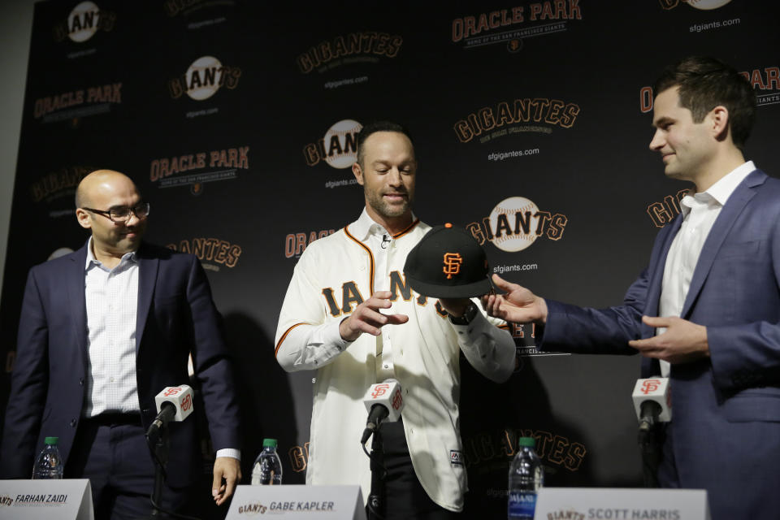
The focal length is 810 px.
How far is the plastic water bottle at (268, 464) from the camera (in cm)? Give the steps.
Opposite edges: (266, 438), (266, 484)
True size across the line of sight: about 19.9 cm
Size in pixels = 484 - 438 = 46 px
Depth = focal length * true size / size in pixels = 810 * 19.9 / 46 = 350.4 cm
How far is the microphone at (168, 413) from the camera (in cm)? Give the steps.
Opposite edges: (146, 432), (194, 393)
True size across the line of sight: about 19.7 cm
Size in pixels = sqrt((194 - 146)^2 + (432 - 393)^2) = 62 px
Depth = focal length * true size / size in pixels = 810 * 19.7 / 62 = 257.4 cm
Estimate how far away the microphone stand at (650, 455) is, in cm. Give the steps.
Opposite edges: (650, 425), (650, 487)
True size across the line of sight: about 15.7 cm
Size in pixels = 487 - 425 = 62 px
Depth = focal length * true size / size in pixels = 810 * 15.7 / 62 = 205.1 cm
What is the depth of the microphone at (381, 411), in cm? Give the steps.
Opposite edges: (369, 387), (365, 448)
True size across the line of sight: about 17.5 cm
Size in pixels = sqrt((369 - 365)^2 + (448 - 387)^2) = 61 px
Depth = focal length * true size / size in pixels = 810 * 17.5 / 61 = 232.4 cm
